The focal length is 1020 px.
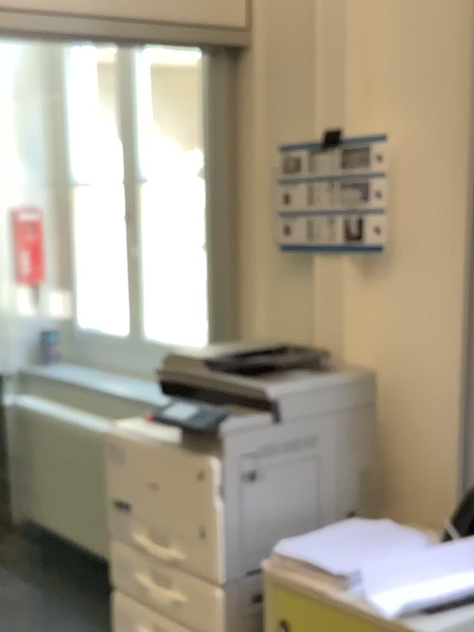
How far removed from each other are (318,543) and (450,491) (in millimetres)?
389

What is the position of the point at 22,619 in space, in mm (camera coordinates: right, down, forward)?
(-859, 1216, 3965)

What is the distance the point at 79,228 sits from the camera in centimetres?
484

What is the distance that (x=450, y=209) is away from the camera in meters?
2.56

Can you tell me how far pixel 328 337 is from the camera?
2869 millimetres

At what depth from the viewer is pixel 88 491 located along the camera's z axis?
4.55 metres

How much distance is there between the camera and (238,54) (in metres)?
3.07

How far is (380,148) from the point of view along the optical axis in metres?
2.70

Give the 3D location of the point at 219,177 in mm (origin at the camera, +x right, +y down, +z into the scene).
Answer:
(-54, -423, 3180)

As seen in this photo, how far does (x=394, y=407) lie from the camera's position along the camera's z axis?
2.77 metres

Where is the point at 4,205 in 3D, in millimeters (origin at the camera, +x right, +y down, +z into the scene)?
(-1126, -534, 4924)

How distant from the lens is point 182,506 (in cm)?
242

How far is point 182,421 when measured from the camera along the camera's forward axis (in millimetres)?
2431
